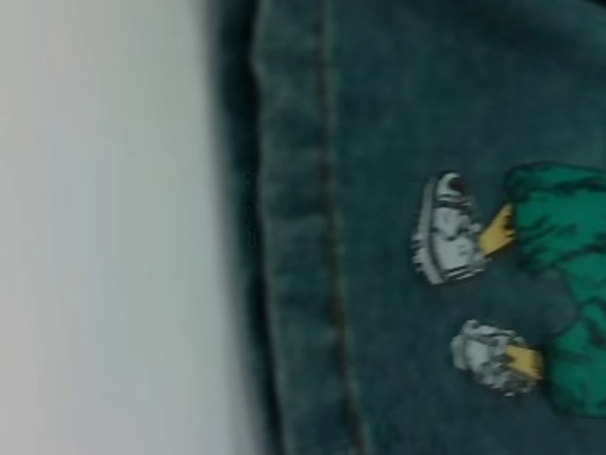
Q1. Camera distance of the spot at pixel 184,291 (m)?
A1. It's about 0.177 m away.

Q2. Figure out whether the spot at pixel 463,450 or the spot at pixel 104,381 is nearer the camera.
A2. It's the spot at pixel 104,381.

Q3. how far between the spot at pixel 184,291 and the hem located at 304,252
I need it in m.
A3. My estimate is 0.024 m.

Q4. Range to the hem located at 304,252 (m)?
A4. Somewhere near 0.187 m.

